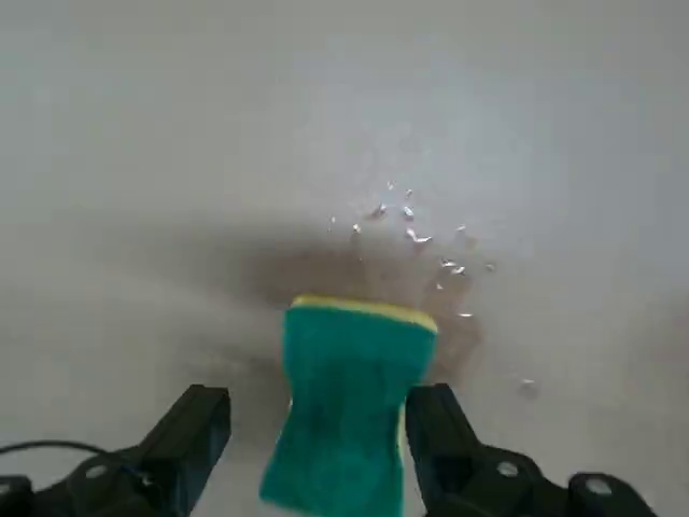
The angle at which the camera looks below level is 82 degrees.
